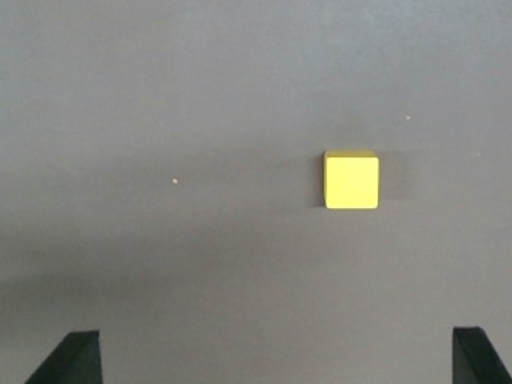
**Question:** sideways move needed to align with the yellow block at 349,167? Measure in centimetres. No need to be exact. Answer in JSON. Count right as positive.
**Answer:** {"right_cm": 5}

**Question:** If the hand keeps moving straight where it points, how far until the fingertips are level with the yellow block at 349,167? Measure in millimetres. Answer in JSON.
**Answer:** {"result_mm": 407}

